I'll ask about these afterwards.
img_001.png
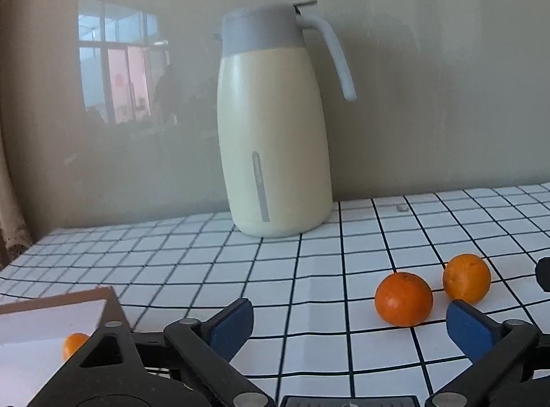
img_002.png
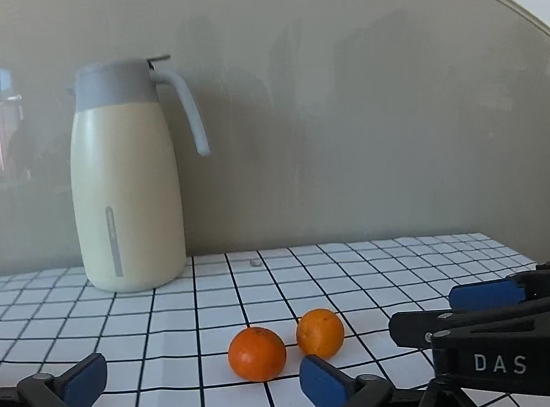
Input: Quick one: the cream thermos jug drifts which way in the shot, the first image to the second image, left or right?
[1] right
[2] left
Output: [2]
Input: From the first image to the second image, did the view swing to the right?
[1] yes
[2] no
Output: [1]
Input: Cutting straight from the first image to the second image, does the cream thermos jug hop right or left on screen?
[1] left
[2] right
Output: [1]
